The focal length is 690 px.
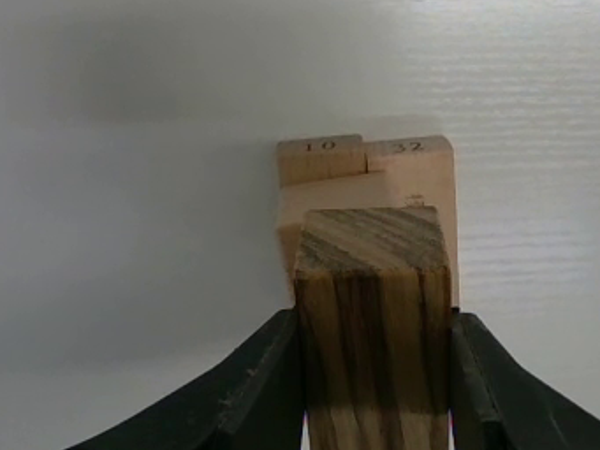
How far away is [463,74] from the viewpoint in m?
0.195

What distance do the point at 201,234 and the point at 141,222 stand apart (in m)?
0.018

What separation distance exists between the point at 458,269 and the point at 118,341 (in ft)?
0.367

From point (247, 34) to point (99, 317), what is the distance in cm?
10.1

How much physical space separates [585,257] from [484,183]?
45mm

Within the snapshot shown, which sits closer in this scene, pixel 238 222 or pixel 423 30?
pixel 423 30

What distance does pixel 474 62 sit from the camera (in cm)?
19.3

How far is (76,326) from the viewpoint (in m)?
0.231

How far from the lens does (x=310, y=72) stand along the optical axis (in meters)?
0.197

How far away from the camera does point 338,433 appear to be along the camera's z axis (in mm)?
143

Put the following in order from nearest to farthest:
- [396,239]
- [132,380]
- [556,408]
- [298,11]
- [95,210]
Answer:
[556,408]
[396,239]
[298,11]
[95,210]
[132,380]

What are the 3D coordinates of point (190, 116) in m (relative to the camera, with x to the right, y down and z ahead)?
(-0.030, -0.031, 0.203)

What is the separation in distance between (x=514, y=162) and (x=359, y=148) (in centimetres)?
5.0

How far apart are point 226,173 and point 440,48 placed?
0.072 meters

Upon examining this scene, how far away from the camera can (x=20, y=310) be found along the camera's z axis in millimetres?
229

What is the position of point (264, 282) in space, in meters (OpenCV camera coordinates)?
(-0.011, 0.018, 0.223)

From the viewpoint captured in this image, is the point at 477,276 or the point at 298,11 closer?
the point at 298,11

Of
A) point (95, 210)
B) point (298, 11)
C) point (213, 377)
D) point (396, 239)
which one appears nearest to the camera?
point (213, 377)

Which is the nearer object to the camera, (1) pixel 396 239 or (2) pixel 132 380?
(1) pixel 396 239

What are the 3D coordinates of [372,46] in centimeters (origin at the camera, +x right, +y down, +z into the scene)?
(2.0, -5.0, 19.3)

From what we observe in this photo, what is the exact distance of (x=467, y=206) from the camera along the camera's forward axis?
21.0cm

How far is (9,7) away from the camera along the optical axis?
193mm

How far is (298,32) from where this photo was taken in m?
0.192
